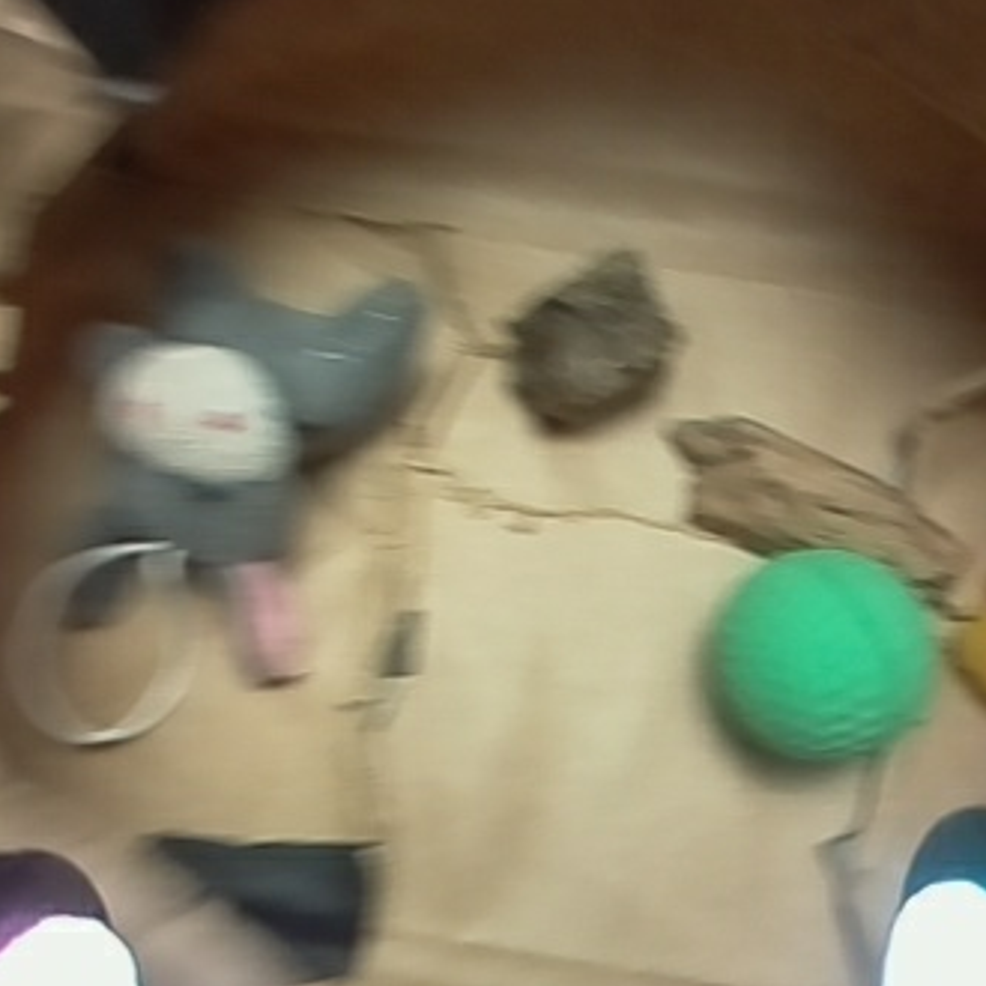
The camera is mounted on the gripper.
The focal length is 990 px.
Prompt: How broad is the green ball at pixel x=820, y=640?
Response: 0.041 metres

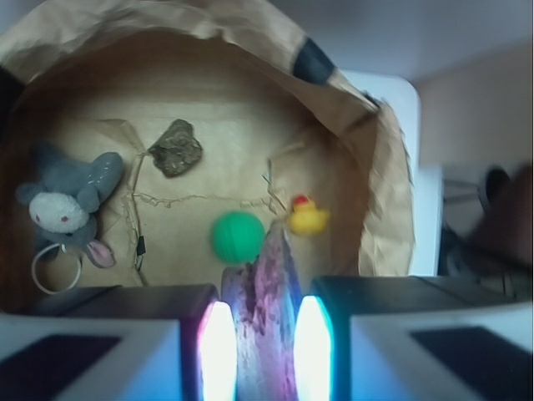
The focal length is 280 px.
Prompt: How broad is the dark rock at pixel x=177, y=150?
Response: 0.034 metres

